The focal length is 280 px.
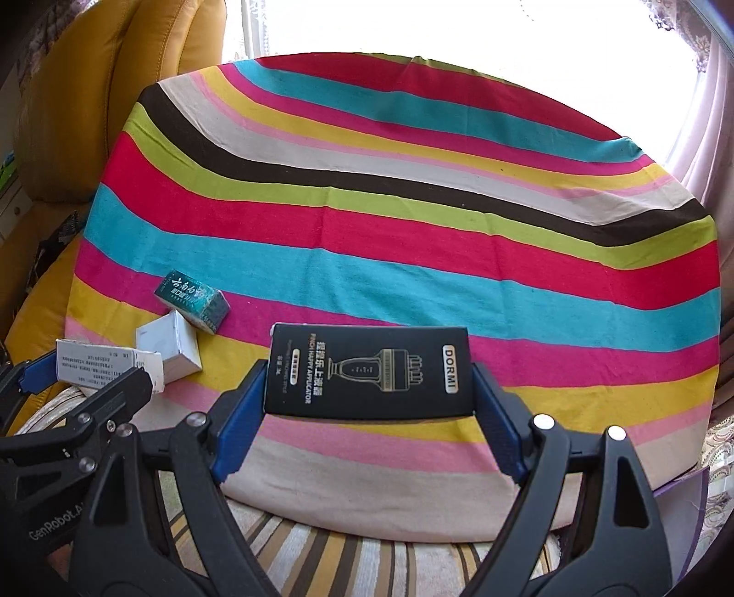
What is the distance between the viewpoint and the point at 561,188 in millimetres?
386

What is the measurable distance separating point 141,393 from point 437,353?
133 millimetres

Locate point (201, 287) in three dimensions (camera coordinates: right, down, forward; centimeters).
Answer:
(-13.8, 0.2, 20.0)

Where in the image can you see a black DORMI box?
(368, 372)

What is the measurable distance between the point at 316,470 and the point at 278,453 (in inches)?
1.11

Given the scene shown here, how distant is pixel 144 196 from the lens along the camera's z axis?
0.256 metres

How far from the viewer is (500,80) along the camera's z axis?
0.383 metres

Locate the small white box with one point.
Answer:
[170, 346]

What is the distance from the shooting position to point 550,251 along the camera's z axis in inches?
11.48

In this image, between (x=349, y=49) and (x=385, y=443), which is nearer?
(x=385, y=443)

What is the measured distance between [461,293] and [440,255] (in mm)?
48

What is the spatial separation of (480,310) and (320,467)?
179 mm

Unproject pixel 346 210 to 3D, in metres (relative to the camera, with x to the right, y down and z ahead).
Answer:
(-0.028, -0.084, 0.307)

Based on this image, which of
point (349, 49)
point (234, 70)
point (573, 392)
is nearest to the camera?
point (573, 392)

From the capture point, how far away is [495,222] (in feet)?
1.029

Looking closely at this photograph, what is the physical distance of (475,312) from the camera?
233 mm

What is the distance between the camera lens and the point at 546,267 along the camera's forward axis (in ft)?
0.898

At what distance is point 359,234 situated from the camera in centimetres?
28.3

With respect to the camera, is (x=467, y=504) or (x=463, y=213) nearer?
(x=467, y=504)
